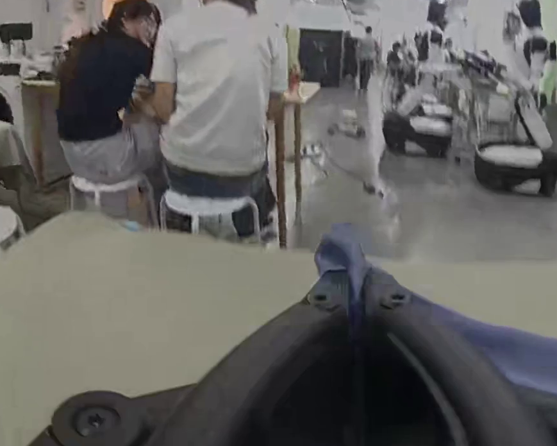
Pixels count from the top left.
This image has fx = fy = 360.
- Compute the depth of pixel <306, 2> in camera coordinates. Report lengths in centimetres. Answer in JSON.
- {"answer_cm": 629.2}
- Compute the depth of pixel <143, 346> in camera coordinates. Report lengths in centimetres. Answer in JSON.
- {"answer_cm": 62.0}
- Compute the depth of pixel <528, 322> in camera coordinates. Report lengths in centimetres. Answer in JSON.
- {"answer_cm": 63.4}
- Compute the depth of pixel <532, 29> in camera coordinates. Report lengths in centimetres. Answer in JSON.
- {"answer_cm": 196.8}
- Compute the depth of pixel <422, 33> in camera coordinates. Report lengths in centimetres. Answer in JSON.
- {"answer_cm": 285.3}
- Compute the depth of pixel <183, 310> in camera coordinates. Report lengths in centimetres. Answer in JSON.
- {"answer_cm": 71.8}
